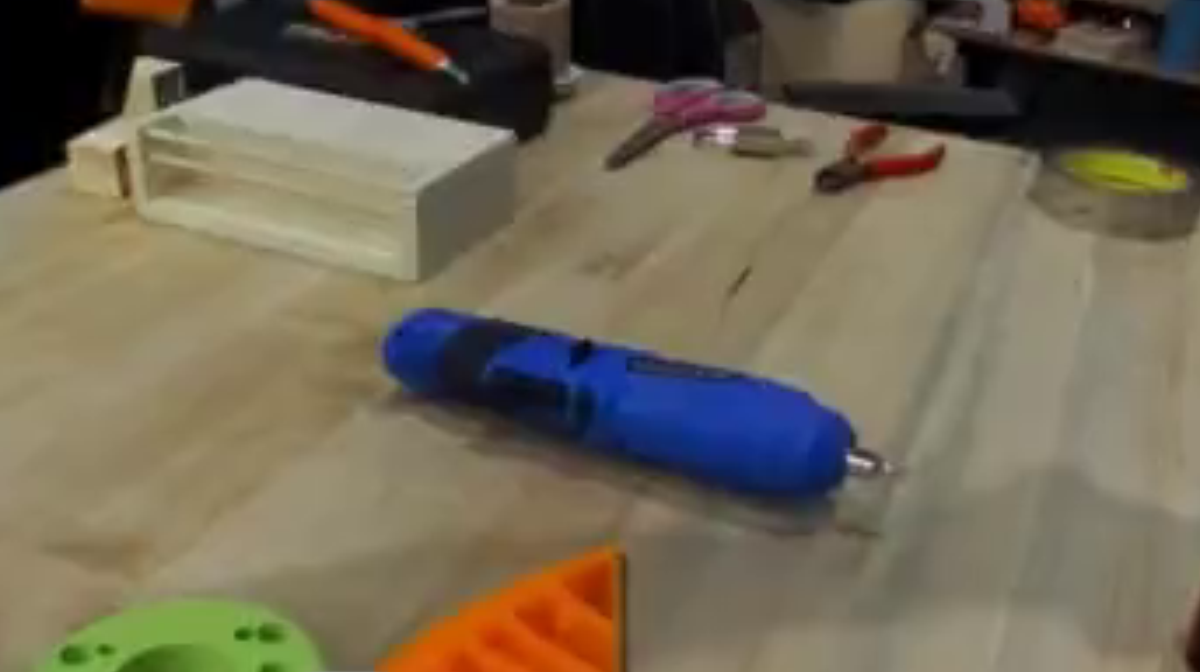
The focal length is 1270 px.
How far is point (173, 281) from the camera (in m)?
0.652
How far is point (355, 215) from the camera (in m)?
0.677
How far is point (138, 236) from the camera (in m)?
0.701
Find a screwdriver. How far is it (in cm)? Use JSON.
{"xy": [708, 421], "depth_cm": 49.7}
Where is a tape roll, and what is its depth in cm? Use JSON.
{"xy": [1128, 194], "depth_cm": 78.3}
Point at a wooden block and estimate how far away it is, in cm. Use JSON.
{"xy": [341, 180], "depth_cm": 67.0}
